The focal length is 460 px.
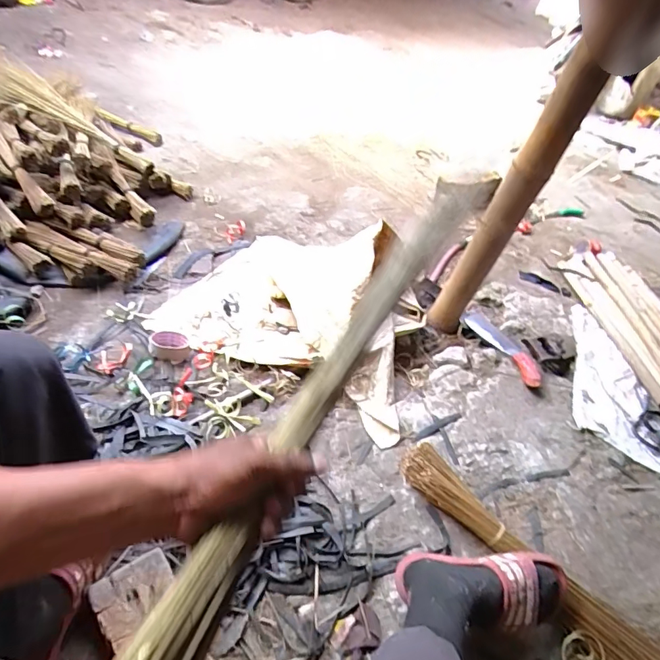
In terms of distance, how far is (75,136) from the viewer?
1.485 meters

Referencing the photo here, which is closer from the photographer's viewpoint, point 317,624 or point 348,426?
point 317,624

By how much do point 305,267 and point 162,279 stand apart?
41.5 cm

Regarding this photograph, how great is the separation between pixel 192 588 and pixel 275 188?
1.717m

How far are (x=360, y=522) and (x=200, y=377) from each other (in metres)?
0.513

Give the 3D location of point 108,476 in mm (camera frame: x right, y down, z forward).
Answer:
(-167, 110, 348)

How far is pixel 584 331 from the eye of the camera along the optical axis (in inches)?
51.08

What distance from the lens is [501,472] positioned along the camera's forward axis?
0.953 metres

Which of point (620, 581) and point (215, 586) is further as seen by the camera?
point (620, 581)

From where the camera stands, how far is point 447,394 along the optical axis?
1.068 m

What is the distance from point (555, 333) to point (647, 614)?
2.189ft

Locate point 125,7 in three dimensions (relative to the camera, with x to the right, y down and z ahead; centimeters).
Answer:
(-100.3, -158.0, 227.2)

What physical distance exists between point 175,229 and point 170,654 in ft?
4.520

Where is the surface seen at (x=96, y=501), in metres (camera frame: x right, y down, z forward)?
(-0.169, 0.125, 0.336)

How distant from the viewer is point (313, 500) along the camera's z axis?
2.759ft

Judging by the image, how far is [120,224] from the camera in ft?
4.794

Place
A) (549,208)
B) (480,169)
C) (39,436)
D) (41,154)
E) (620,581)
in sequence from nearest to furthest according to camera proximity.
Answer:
(39,436)
(620,581)
(41,154)
(549,208)
(480,169)

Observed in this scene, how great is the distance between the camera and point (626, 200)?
2.025m

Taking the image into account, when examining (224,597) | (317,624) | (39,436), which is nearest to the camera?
(224,597)

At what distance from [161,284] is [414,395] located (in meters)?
0.785

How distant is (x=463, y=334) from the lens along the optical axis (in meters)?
1.240

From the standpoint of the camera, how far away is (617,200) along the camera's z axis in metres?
2.008
